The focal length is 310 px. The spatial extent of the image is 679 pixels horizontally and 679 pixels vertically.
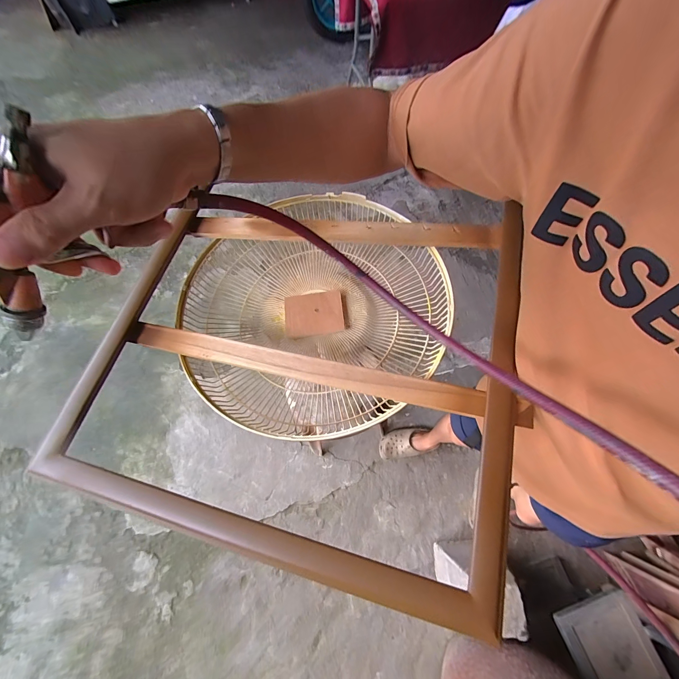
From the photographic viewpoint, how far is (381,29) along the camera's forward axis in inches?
56.86

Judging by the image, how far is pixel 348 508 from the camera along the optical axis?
48.17 inches

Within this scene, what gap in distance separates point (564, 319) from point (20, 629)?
74.89 inches

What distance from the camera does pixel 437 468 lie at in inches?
49.90

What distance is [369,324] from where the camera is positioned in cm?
54.6

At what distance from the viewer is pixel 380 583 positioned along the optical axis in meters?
0.318

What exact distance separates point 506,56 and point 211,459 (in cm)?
146.5

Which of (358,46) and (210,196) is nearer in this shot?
(210,196)

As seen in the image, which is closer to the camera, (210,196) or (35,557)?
(210,196)

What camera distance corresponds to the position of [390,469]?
1272 mm

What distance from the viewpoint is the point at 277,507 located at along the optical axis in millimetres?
1231

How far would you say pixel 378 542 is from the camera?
1166 millimetres

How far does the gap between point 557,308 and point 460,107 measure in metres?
0.200

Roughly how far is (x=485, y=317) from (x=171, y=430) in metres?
1.571

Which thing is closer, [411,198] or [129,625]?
[129,625]

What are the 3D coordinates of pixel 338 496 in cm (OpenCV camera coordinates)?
(-0.3, 63.6, 124.3)

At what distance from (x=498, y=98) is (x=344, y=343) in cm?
36.9

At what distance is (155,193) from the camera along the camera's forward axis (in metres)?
0.203

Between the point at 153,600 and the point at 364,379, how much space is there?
4.405 ft

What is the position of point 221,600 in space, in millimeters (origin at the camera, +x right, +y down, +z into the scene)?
(-429, 954, 1124)

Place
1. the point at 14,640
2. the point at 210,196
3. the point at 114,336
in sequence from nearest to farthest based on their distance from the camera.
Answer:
the point at 210,196 < the point at 114,336 < the point at 14,640

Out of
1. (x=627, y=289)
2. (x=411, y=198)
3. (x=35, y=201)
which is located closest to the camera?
(x=35, y=201)

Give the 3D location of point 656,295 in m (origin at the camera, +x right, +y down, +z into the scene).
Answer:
(0.211, -0.029, 0.204)
